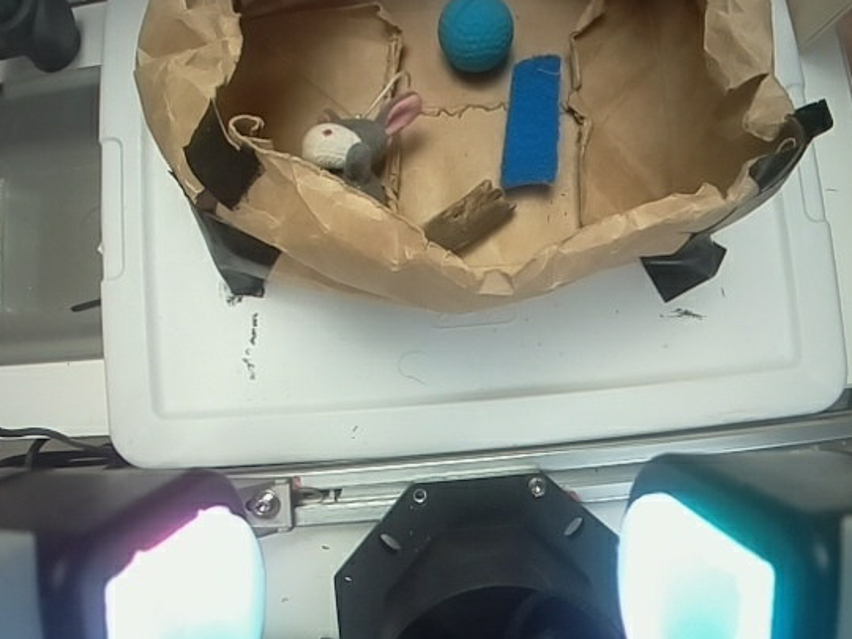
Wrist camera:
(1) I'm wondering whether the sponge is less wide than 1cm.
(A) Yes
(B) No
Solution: B
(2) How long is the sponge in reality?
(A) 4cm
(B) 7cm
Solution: B
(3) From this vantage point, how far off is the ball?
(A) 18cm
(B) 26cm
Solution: B
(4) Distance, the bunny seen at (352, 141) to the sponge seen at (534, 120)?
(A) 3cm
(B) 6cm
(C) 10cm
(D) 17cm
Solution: C
